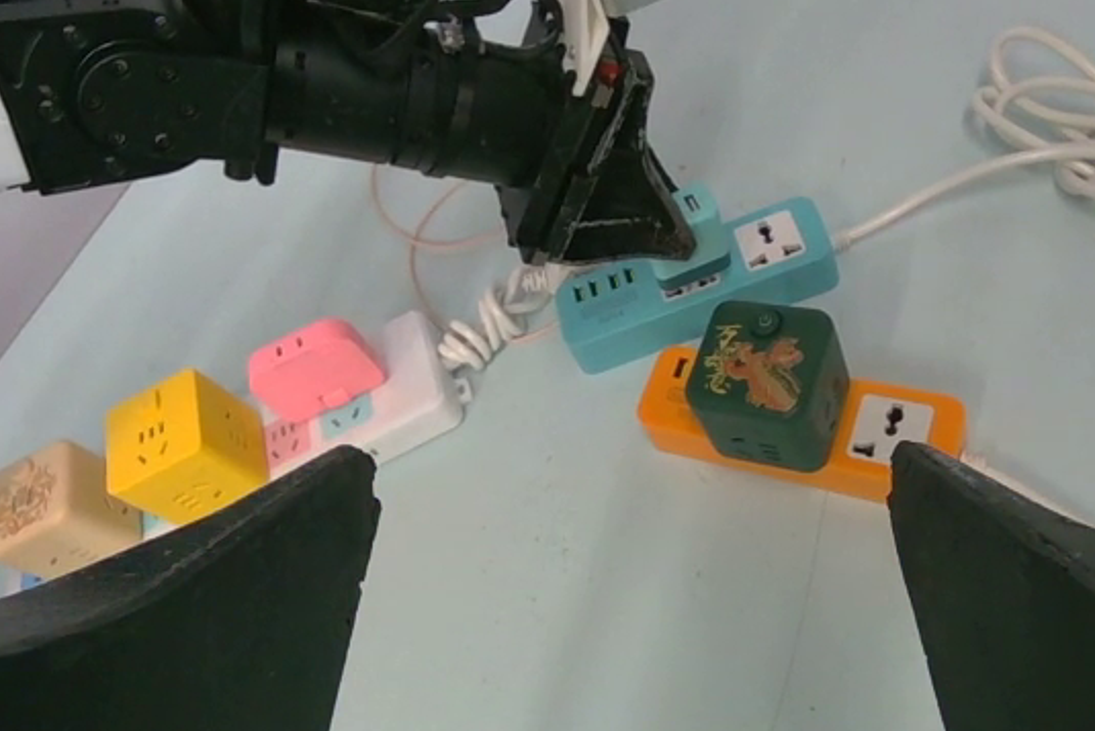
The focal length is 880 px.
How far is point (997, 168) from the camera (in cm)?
47.8
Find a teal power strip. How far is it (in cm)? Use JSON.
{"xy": [629, 318], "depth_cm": 49.4}
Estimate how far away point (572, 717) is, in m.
0.418
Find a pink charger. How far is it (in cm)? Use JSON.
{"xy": [316, 369], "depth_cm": 49.1}
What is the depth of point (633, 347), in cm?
50.5
